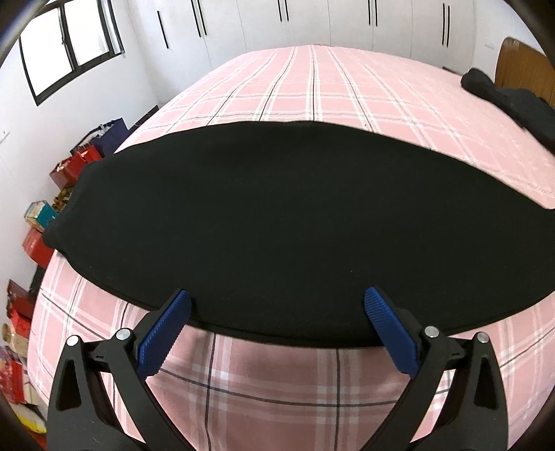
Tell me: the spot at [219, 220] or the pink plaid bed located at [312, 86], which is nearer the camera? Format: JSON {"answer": "spot at [219, 220]"}
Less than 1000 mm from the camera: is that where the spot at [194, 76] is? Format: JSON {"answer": false}
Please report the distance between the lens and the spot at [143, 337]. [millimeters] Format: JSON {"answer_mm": 68}
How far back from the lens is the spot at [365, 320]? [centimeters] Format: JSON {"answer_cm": 12.2}
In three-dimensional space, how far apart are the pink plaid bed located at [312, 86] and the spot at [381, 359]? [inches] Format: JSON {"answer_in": 19.2}
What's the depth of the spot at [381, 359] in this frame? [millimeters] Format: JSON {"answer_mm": 111}
